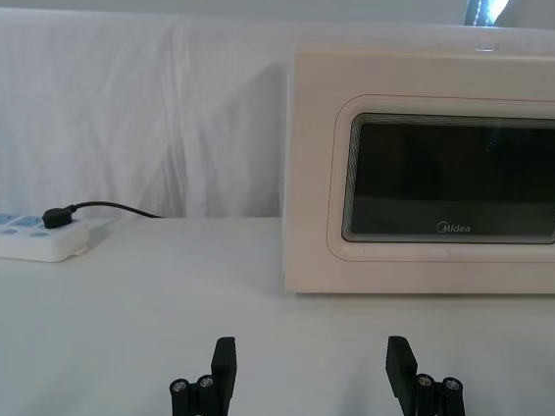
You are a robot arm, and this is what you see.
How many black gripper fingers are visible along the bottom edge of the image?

Two

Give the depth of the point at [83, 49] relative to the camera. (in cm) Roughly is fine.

60 cm

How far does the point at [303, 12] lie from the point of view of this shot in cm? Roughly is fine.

80 cm

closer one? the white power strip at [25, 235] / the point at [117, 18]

The white power strip at [25, 235]

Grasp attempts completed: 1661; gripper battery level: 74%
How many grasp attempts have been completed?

1661 grasp attempts

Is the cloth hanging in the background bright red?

No

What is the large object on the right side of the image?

A microwave oven

